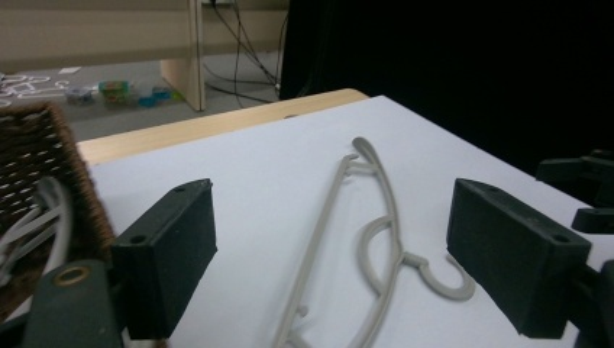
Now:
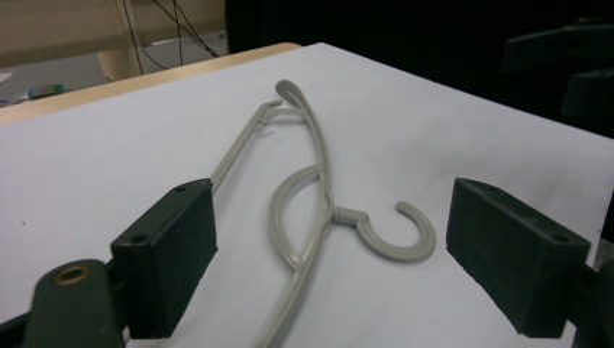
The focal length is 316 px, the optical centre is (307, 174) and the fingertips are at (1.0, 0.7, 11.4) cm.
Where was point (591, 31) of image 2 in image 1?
[601, 164]
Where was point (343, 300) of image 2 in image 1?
[412, 320]
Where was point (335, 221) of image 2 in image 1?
[404, 262]
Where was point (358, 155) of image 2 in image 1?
[417, 209]
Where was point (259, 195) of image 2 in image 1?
[348, 234]
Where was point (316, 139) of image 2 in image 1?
[386, 192]
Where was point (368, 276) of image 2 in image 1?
[428, 306]
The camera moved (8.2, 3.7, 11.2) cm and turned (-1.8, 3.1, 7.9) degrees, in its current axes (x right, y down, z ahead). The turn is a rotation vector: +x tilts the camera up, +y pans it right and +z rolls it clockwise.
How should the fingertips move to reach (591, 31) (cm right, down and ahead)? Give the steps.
Match in image 1: (601, 164)
Lens distortion: small
With the camera's turn undone = (601, 164) rotated by (1.8, -3.1, -7.9) degrees = (567, 117)
Parallax in y = 117 - 31 = 86 px
Pixels from centre = 117 - 174 = -57 px
Depth = (focal length * move down - pixels from centre * move ahead) / parallax = (316 * 3.7 - (-57) * 11.2) / 86 = (1169.2 - (-638.4)) / 86 = 1807.6 / 86 = 21.0 cm
Right of the camera: about 19.1 cm
Down from the camera: about -9.6 cm
From the fingertips = (right, down, depth) - fingertips = (19.1, -9.6, 21.0) - (1.0, 0.7, 11.4) = (18.1, -10.3, 9.6) cm
Would the fingertips close on that exact spot? no
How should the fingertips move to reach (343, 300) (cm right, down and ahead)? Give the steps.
Match in image 1: (412, 320)
Lens distortion: small
With the camera's turn undone = (412, 320) rotated by (1.8, -3.1, -7.9) degrees = (410, 292)
Parallax in x = 410 - 343 = 67 px
Pixels from centre = 410 - 307 = 103 px
Depth = (focal length * move right - pixels from centre * move ahead) / parallax = (316 * 8.2 - 103 * 11.2) / 67 = (2591.2 - 1153.6) / 67 = 1437.6 / 67 = 21.5 cm
Right of the camera = (x - centre x) * depth / focal length = (343 - 307) * 21.5 / 316 = 2.4 cm
Down from the camera = (y - centre y) * depth / focal length = (300 - 174) * 21.5 / 316 = 8.6 cm
From the fingertips = (right, down, depth) - fingertips = (2.4, 8.6, 21.5) - (1.0, 0.7, 11.4) = (1.4, 7.9, 10.1) cm
Would the fingertips close on that exact spot? no
